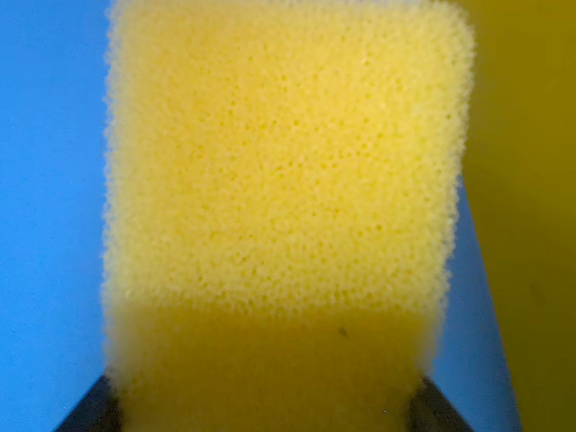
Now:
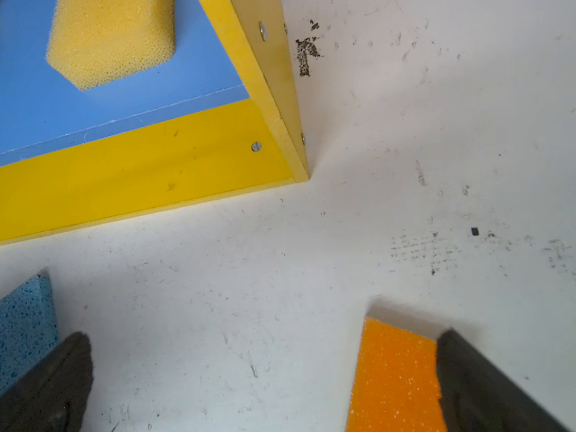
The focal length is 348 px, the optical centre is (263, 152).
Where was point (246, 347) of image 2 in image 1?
out of view
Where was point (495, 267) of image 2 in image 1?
out of view
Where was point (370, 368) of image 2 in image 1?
out of view
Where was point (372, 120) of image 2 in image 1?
hidden
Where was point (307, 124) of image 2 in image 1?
hidden
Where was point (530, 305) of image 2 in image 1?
out of view
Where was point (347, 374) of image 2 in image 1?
out of view
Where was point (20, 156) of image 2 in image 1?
out of view
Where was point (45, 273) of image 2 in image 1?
out of view
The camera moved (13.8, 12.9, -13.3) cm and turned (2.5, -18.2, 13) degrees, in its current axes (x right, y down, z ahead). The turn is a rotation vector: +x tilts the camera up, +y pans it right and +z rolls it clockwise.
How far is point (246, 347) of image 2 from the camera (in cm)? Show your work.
Same point in image 1: out of view, so can't triangulate
Depth: about 26.8 cm
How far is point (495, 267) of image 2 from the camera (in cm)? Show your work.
Same point in image 1: out of view, so can't triangulate
Depth: about 24.3 cm
